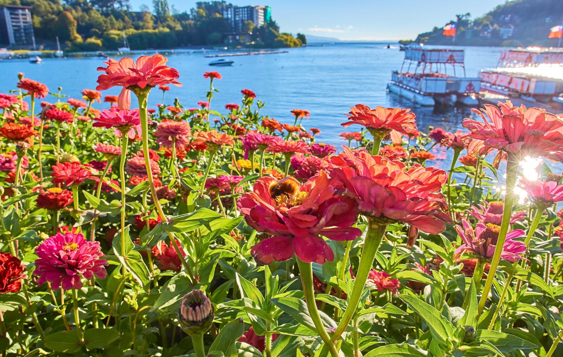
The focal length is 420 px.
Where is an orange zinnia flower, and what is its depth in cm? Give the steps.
Position in the image: (382, 121)
Endpoints: (346, 115), (416, 125)
Span in pixels = √((416 − 346)² + (125 − 115)²) = 71 px
True span ≈ 8.2 cm
Distance = focal length × true span / span in pixels = 420 × 8.2 / 71 = 48.5 cm
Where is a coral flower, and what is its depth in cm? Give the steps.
Position in the image: (298, 219)
Endpoints: (245, 219), (356, 219)
Span in pixels = 356 − 245 = 111 px
True span ≈ 8.1 cm
Distance = focal length × true span / span in pixels = 420 × 8.1 / 111 = 30.6 cm
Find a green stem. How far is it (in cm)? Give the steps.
Position in the image: (503, 228)
Endpoints: (480, 314), (513, 155)
Span in pixels = √((513 − 480)² + (314 − 155)²) = 162 px
True span ≈ 14.8 cm
Distance = focal length × true span / span in pixels = 420 × 14.8 / 162 = 38.4 cm
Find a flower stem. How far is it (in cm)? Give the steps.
Position in the image: (152, 181)
Endpoints: (137, 94), (191, 276)
Span in pixels = √((191 − 137)² + (276 − 94)²) = 190 px
True span ≈ 21.0 cm
Distance = focal length × true span / span in pixels = 420 × 21.0 / 190 = 46.4 cm
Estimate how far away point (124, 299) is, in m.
0.645
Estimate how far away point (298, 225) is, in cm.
29.3
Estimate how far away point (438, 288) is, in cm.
56.5
